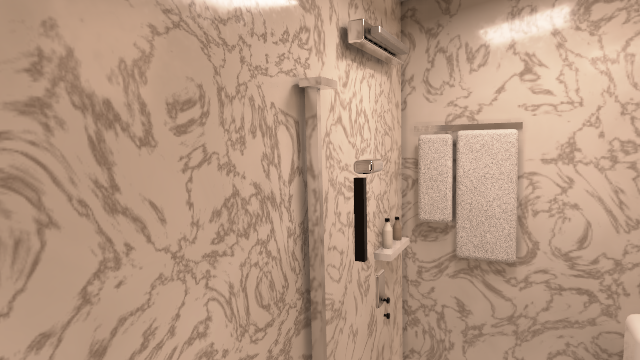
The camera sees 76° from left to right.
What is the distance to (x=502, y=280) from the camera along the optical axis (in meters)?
2.625

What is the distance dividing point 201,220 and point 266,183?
31.8cm

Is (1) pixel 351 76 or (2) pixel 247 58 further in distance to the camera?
(1) pixel 351 76

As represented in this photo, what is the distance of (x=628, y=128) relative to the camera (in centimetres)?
225.6

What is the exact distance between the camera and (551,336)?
8.303 ft

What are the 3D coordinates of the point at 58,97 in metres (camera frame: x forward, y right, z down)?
(0.745, -0.476, -0.150)

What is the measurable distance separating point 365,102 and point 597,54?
1343 mm

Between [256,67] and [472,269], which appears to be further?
[472,269]

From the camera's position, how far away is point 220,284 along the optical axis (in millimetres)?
1157

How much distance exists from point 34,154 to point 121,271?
0.296 metres

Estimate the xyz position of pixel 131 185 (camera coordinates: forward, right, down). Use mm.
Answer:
(888, -409, 12)

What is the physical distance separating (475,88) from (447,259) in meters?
1.137

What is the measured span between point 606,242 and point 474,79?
1.222 metres

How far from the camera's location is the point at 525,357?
8.562 ft

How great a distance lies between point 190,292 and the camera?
1053mm

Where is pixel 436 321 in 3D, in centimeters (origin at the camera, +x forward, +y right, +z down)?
(284.3, 81.0, 98.3)

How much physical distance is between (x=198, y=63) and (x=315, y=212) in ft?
2.376

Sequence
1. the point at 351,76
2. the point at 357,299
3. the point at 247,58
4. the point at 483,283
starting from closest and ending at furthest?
the point at 247,58, the point at 351,76, the point at 357,299, the point at 483,283

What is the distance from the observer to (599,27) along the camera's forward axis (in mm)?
2269

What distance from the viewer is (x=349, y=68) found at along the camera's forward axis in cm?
197.0

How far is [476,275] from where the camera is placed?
2.693 meters

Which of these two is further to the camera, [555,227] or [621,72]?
[555,227]

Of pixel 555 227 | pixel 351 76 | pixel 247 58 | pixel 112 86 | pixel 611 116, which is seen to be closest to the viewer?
pixel 112 86
